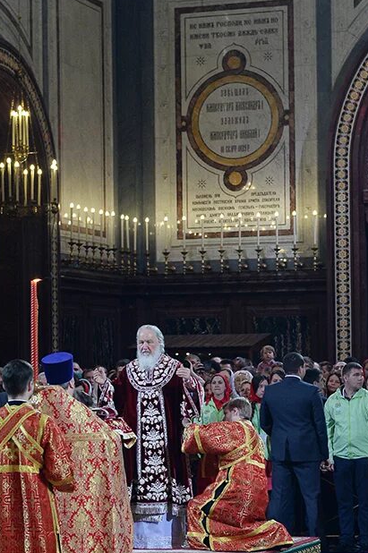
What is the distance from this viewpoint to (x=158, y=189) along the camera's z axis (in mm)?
23148

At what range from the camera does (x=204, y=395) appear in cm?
1403

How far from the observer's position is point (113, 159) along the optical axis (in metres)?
23.0

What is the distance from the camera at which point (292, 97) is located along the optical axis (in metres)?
22.7

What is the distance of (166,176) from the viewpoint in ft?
75.9

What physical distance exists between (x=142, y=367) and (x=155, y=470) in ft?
2.59

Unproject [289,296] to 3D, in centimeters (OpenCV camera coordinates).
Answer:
(143, 27, 2247)

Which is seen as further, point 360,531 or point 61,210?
point 61,210

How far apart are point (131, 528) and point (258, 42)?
44.6 ft

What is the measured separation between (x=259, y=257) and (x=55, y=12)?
4342 mm

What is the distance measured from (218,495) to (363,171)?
11.7 meters

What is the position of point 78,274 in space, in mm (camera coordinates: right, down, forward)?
(-1359, -29, 21232)

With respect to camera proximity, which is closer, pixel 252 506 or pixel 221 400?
pixel 252 506

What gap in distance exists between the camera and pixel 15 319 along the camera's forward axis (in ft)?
64.0

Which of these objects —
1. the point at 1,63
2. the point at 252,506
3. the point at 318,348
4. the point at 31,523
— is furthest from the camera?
the point at 318,348

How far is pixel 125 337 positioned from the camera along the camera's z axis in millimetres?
22908

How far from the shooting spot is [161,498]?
40.8ft

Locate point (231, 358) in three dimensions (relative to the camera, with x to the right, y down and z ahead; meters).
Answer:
(0.62, 1.07, 21.61)

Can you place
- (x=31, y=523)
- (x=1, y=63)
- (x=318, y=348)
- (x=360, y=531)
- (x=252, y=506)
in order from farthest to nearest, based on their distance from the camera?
1. (x=318, y=348)
2. (x=1, y=63)
3. (x=360, y=531)
4. (x=252, y=506)
5. (x=31, y=523)

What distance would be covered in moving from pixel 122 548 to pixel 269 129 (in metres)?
13.4

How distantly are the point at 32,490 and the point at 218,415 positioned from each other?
567 centimetres

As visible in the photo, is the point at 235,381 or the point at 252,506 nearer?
the point at 252,506

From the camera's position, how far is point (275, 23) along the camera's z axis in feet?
75.1
